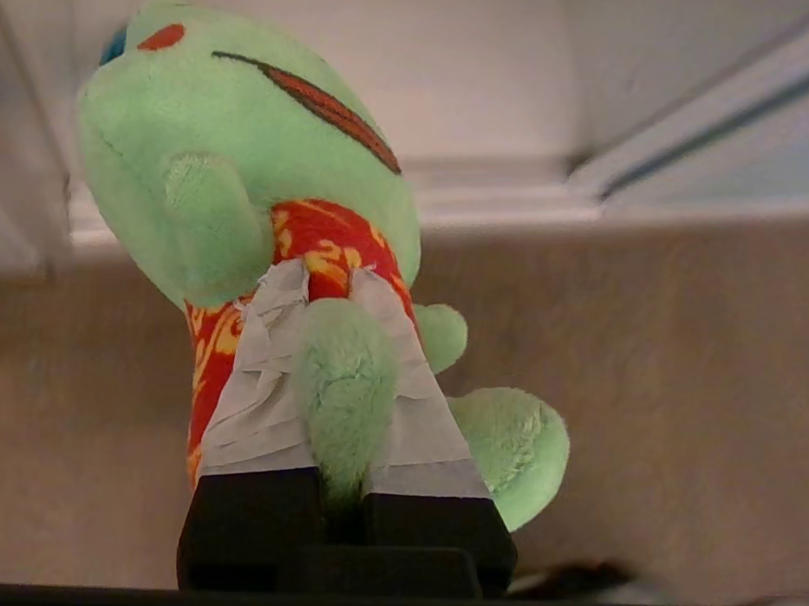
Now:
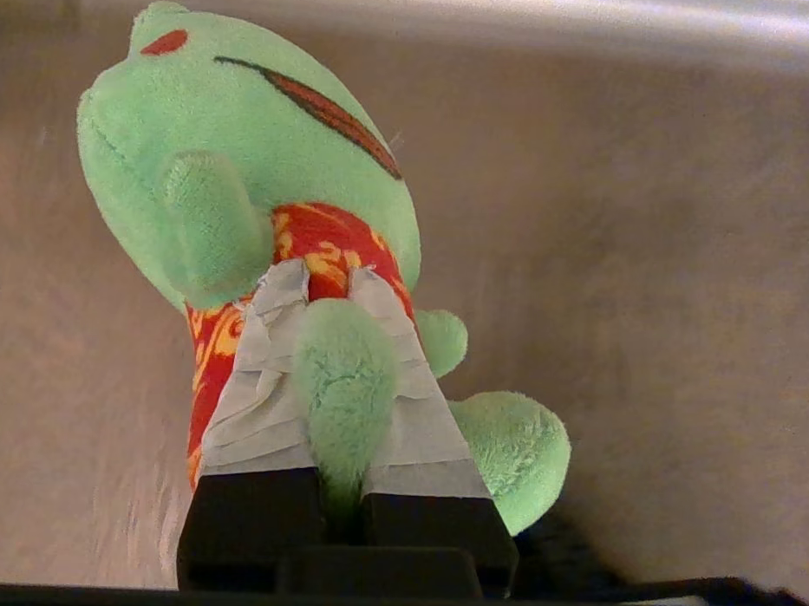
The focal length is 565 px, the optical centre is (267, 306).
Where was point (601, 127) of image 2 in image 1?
[436, 292]
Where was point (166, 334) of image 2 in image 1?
[138, 497]
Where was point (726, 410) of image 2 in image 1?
[590, 486]
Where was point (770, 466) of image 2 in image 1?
[639, 527]
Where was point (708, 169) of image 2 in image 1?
[521, 308]
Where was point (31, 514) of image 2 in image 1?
out of view
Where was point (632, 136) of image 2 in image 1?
[460, 294]
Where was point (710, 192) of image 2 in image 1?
[527, 323]
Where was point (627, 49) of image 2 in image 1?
[440, 239]
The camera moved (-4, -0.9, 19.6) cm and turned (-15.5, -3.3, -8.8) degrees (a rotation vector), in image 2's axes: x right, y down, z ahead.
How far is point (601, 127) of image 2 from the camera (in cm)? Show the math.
In image 1: (436, 292)
Lens distortion: small
With the camera's turn undone = (436, 292) rotated by (15.5, 3.3, 8.8) degrees = (492, 164)
Disparity in x = 492 - 601 = -109 px
Pixels from centre = 492 - 267 = 225 px
Depth = (focal length * move right - pixels from centre * move ahead) / disparity = (565 * (-4) - 225 * 19.6) / (-109) = (-2260 - 4410) / (-109) = -6670 / (-109) = 61.2 cm
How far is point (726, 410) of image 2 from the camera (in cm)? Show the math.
In image 1: (590, 486)
Lens distortion: small
With the camera's turn undone = (590, 486) rotated by (15.5, 3.3, 8.8) degrees = (594, 379)
Disparity in x = 594 - 726 = -132 px
Pixels from centre = 594 - 267 = 327 px
Depth = (focal length * move right - pixels from centre * move ahead) / disparity = (565 * (-4) - 327 * 19.6) / (-132) = (-2260 - 6409.2) / (-132) = -8669.2 / (-132) = 65.7 cm
